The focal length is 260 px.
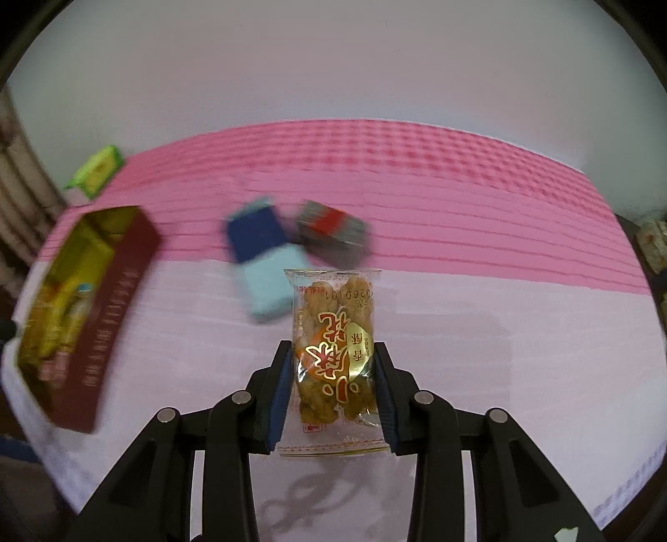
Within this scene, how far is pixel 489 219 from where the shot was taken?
0.228m

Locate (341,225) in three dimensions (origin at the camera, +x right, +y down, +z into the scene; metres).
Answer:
(0.007, -0.043, 0.185)

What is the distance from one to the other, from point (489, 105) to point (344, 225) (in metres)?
0.368

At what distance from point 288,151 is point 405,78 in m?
0.218

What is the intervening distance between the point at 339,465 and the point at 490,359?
129mm

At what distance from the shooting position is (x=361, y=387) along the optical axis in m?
0.108

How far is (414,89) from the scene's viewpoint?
299 mm

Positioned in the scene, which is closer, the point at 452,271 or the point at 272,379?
the point at 272,379

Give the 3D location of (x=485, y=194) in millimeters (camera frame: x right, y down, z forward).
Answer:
(180, -104, 249)

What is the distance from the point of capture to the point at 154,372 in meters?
0.166

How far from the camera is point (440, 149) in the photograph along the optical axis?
0.301 metres

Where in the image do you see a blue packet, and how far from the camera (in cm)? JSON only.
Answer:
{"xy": [263, 259], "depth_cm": 19.5}

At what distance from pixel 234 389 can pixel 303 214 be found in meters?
0.139

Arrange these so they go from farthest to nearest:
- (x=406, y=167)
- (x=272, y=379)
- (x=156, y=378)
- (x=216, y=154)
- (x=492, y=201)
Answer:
1. (x=216, y=154)
2. (x=406, y=167)
3. (x=492, y=201)
4. (x=156, y=378)
5. (x=272, y=379)

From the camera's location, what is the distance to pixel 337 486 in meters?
0.123

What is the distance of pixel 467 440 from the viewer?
0.062 m

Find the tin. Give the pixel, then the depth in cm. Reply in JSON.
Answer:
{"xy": [113, 292], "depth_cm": 17.1}

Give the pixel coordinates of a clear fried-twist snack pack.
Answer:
[334,346]

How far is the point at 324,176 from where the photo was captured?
0.273 m

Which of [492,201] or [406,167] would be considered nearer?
[492,201]

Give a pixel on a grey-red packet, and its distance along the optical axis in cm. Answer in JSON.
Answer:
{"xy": [334, 238], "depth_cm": 17.9}
